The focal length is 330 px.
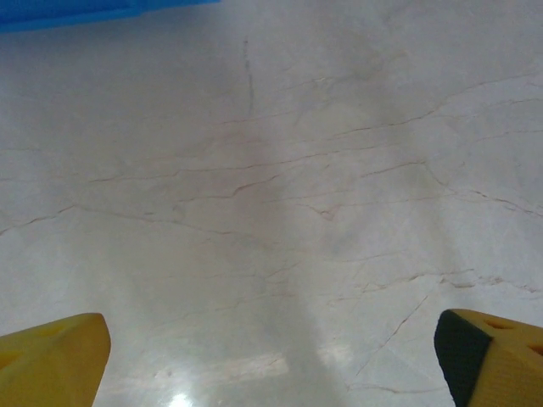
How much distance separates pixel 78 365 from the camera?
8.0 centimetres

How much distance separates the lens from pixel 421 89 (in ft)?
0.64

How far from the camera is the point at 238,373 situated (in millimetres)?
191

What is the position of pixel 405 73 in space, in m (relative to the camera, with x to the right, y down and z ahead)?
(0.081, -0.077, 0.194)

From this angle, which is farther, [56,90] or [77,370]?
[56,90]

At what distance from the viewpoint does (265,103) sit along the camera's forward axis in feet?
0.63

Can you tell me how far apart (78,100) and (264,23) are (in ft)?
0.38

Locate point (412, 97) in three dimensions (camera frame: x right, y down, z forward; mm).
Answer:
(85, -63, 194)

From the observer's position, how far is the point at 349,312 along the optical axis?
193 mm

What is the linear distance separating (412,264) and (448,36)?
0.14 m

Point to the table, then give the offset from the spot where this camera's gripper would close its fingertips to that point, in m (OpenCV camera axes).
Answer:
(271, 212), offset (0.001, -0.031, 0.099)

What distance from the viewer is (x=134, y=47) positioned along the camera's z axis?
0.619 feet

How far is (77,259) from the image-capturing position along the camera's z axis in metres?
0.19

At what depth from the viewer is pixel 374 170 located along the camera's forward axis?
19.3 cm

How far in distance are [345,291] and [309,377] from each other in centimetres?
5.5

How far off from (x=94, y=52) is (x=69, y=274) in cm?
12.7

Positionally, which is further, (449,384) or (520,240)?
(520,240)
